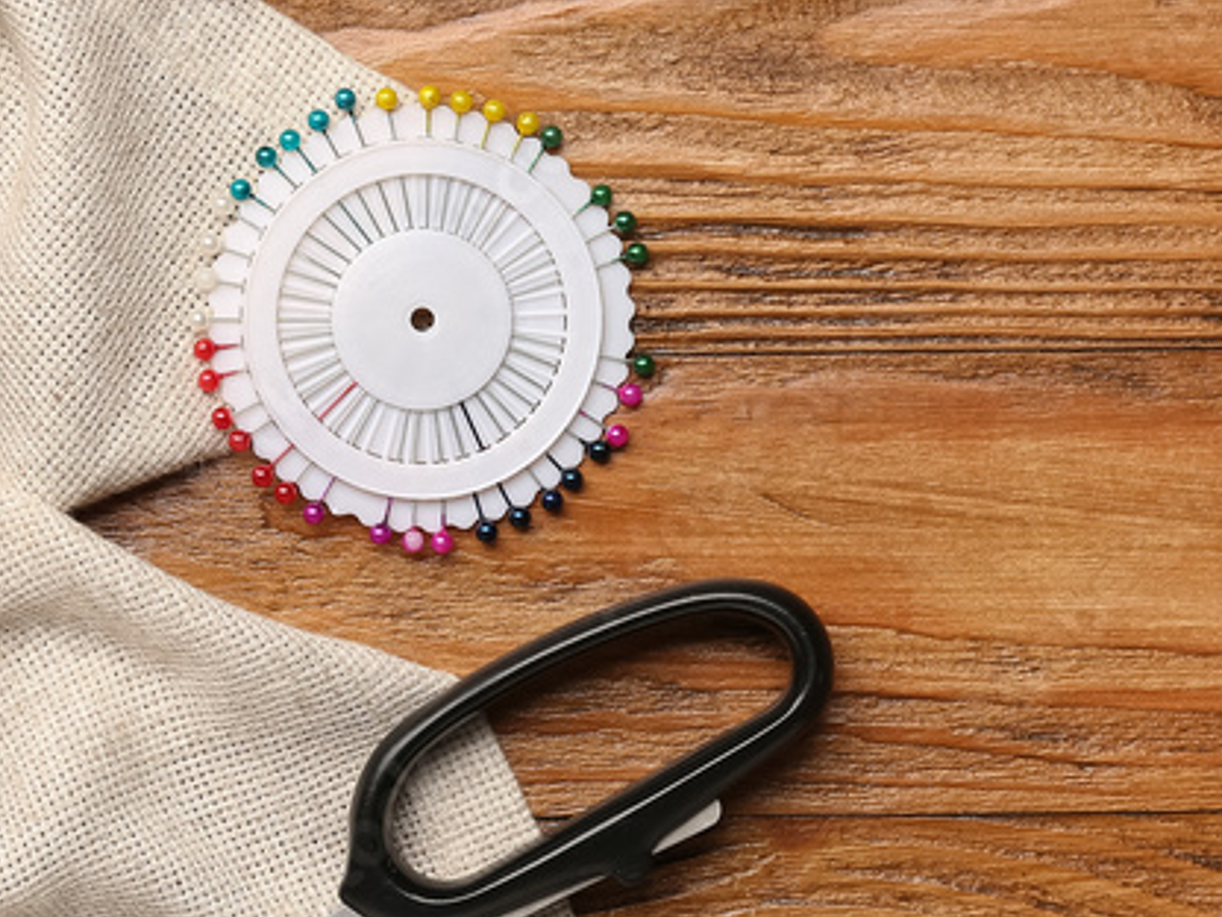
How much is the distance from the point at (242,562) to the white plastic pin holder seen at (424,321)?
about 53 millimeters

Camera distance of the white plastic pin holder?
about 504 millimeters

what depth is the point at (136,477) at
about 509 millimeters

So how far away from us is the point at (242,562) in this picture?
about 514 millimeters

Using depth, how far is the point at (136,477) from the point at (95,348)?
about 24 millimeters

is the camera less than 200 millimeters away from the point at (124,451)
True or false?
false

